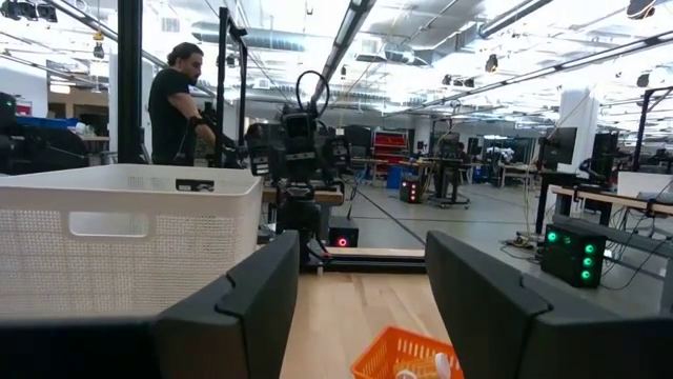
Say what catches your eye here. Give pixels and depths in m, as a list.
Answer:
- person (172, 100): 2.043 m

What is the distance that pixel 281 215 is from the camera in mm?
761

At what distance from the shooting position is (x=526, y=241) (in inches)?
157.13

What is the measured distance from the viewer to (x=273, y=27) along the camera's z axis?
521.4 cm

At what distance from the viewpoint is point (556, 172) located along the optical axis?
3613 millimetres

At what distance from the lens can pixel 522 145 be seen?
6141 millimetres

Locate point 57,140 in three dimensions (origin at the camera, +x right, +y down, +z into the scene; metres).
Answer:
(-1.882, -0.319, 2.290)

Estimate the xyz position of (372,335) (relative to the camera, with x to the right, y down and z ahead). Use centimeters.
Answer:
(5.8, 22.1, 51.0)

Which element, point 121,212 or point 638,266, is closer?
point 121,212

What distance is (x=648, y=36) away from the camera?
4.429 meters

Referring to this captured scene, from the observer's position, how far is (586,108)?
4438mm

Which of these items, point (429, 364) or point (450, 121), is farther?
point (450, 121)

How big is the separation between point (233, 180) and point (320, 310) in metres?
0.319

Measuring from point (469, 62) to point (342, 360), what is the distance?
6.383 metres

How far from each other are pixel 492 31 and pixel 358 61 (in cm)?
211.1

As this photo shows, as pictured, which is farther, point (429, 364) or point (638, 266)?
point (638, 266)

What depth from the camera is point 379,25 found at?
521.8 cm

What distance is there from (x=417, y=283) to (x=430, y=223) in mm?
4175
